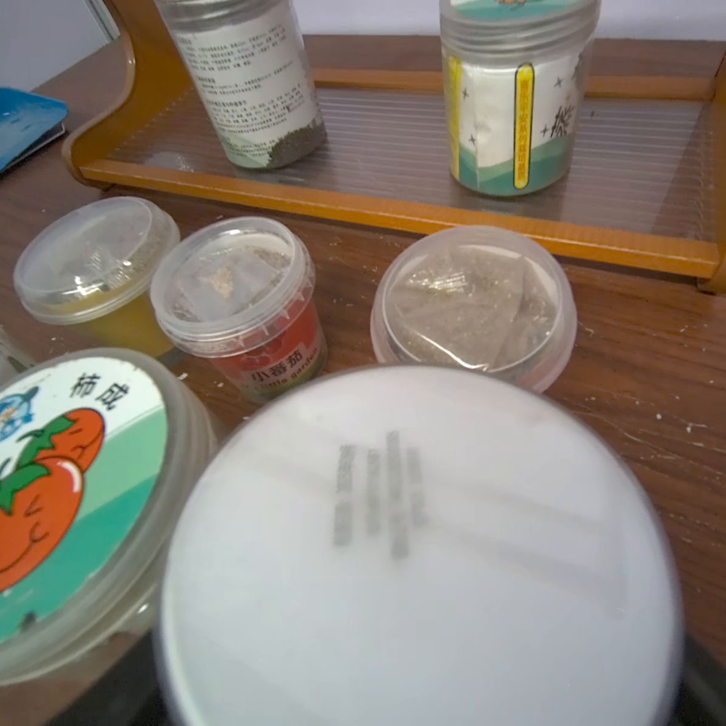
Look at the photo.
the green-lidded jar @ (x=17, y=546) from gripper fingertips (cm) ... 9.6
